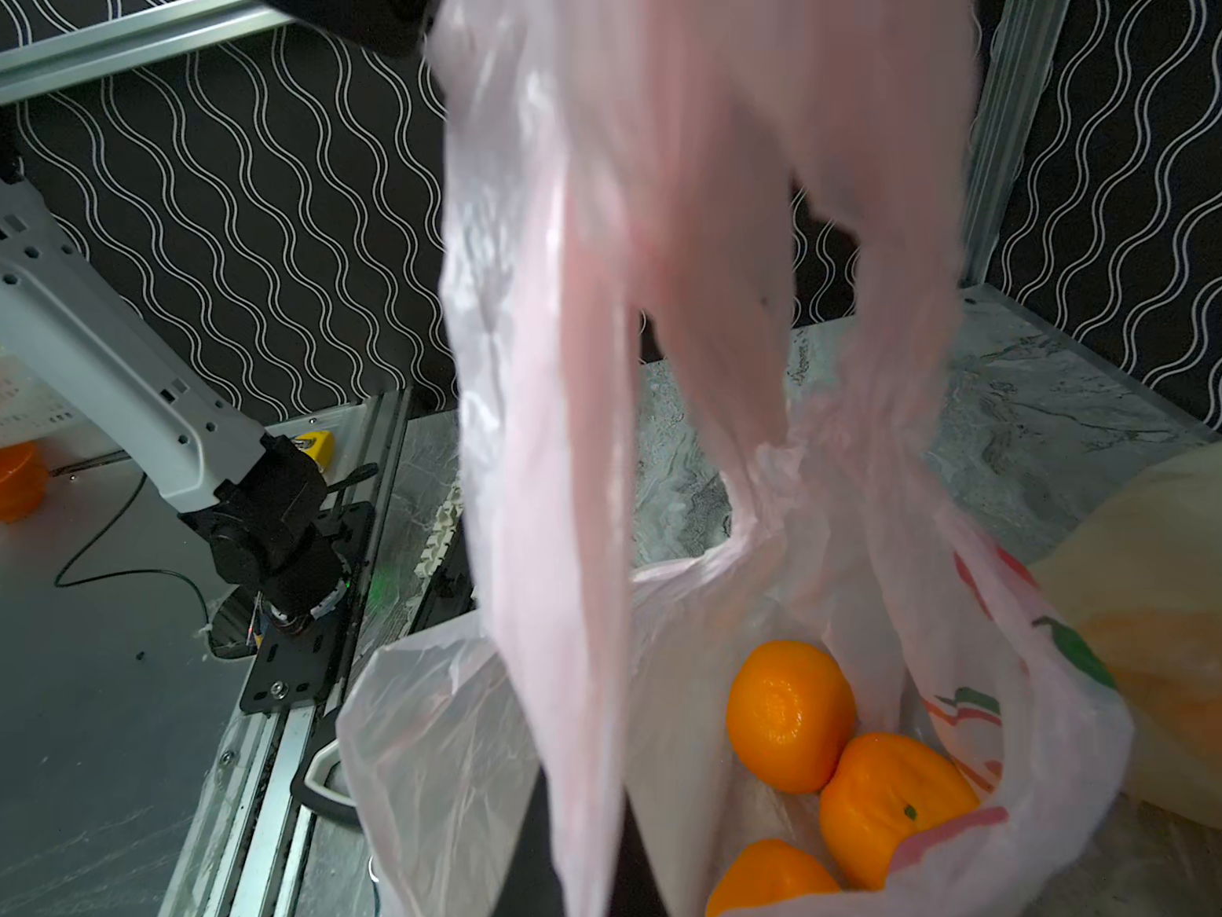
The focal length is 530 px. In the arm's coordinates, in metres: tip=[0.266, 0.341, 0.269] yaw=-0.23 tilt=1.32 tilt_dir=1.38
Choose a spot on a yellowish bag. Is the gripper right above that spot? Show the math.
Yellowish bag: at (1202, 581)
Spot straight below the gripper: (583, 762)
Offset right in the picture ≈ 0.252 m
Offset up in the picture ≈ 0.104 m
Picture right, in the arm's axes = (cos(yaw), sin(yaw)) = (cos(-0.23), sin(-0.23)) = (0.974, -0.228)
Picture up, in the arm's axes = (-sin(yaw), cos(yaw)) = (0.228, 0.974)
Move = offset right × picture right + offset up × picture up = 0.252 × (0.974, -0.228) + 0.104 × (0.228, 0.974) = (0.269, 0.044) m
New position = tip + move = (0.266, 0.341) + (0.269, 0.044) = (0.535, 0.385) m
Length of the move = √(0.269² + 0.044²) = 0.273 m
Lined up (within 0.02 m)? 0.273 ≥ 0.02, so no
